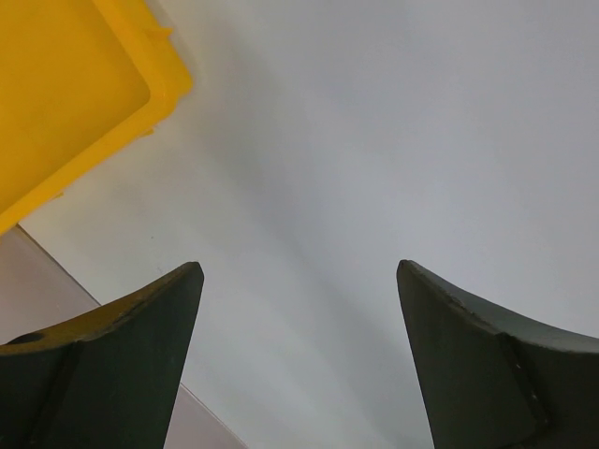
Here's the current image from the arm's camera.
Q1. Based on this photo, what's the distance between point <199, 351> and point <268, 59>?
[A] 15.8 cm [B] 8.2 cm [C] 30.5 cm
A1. C

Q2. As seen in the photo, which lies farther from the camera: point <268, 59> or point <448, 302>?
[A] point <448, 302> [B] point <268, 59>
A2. B

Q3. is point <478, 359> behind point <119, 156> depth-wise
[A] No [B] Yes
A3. A

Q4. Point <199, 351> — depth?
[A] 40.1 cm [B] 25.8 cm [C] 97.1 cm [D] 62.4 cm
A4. A

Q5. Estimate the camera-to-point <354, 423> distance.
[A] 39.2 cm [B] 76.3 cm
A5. A

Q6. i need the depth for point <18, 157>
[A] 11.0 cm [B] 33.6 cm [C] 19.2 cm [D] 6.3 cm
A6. B

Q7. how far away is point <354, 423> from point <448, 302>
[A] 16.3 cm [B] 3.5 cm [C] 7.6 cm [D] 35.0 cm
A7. D

